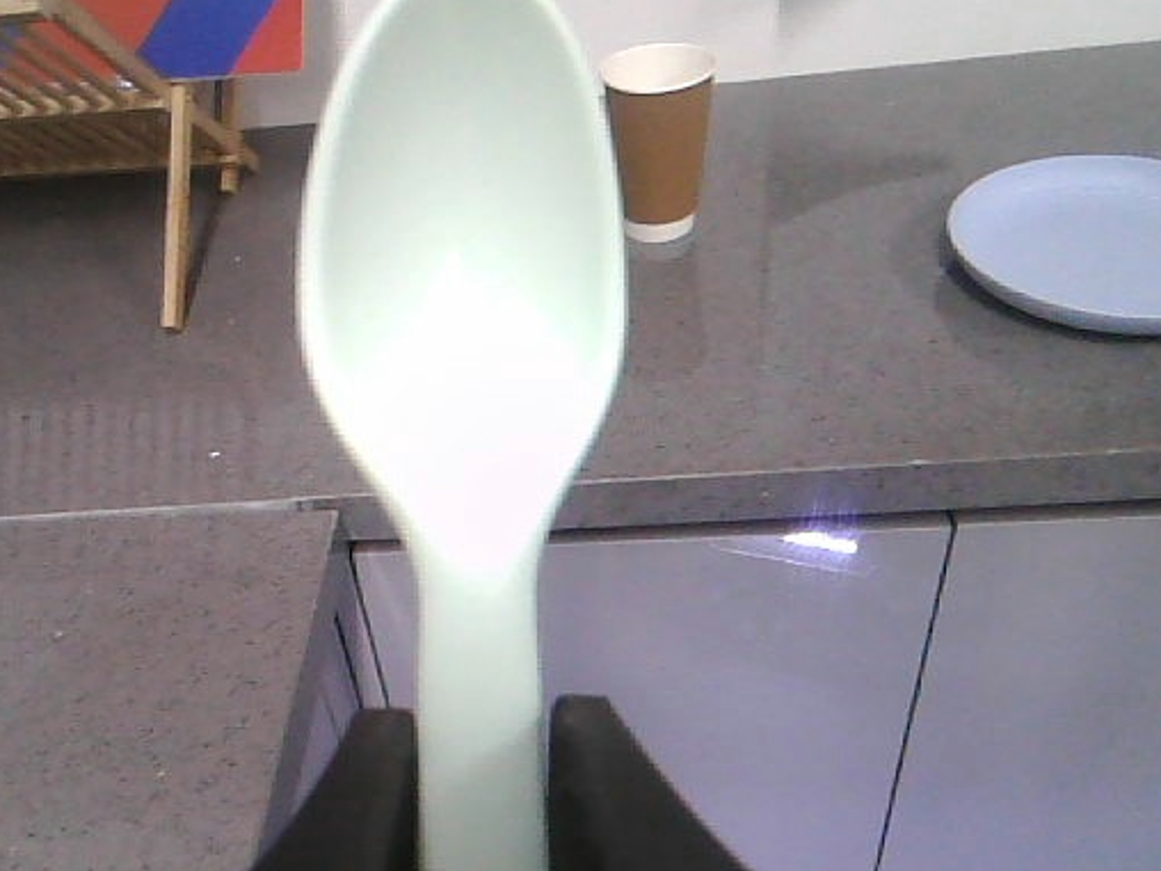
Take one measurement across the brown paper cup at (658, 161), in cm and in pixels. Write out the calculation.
Real size ≈ 14.7 cm
Edge pixels: (658, 44), (658, 241)
Size in pixels = 241 − 44 = 197 px
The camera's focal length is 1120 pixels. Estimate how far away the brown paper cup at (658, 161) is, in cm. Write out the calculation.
Depth = focal length × real size ÷ size in pixels = 1120 × 14.7 ÷ 197 = 83.6 cm
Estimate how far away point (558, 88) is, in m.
0.144
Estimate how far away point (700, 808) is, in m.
0.942
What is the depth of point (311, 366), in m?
0.141
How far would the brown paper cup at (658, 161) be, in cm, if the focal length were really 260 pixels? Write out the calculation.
Depth = focal length × real size ÷ size in pixels = 260 × 14.7 ÷ 197 = 19.4 cm
